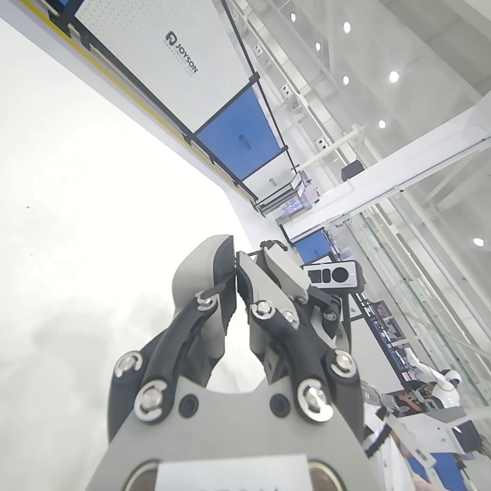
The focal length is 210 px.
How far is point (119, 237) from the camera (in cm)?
27.0
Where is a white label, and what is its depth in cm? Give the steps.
Pixel: (266, 472)
Edges: (157, 472), (309, 472)
Span in the image = 309 - 157 = 152 px
Actual span ≈ 3.4 cm
Depth = focal length × actual span / span in the image = 210 × 3.4 / 152 = 4.7 cm
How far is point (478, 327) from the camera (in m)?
3.692
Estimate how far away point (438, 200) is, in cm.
359.1
